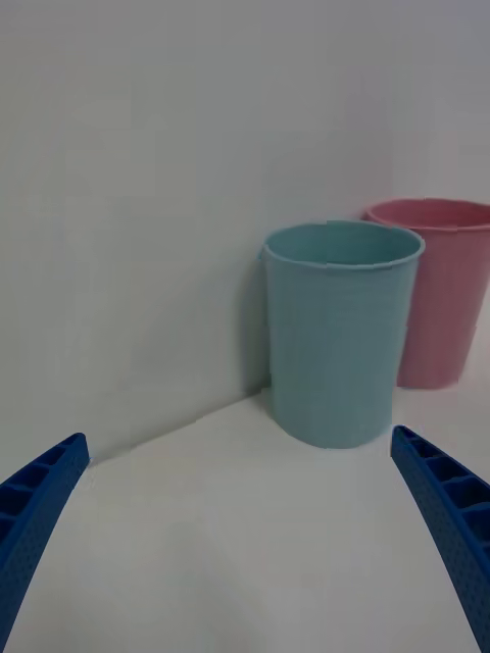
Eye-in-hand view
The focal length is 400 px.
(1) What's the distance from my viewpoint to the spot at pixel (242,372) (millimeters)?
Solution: 545
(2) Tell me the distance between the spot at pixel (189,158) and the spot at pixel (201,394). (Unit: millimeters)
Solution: 283
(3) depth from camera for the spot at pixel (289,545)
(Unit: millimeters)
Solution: 357
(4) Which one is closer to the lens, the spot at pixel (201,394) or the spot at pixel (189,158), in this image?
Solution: spot at pixel (189,158)
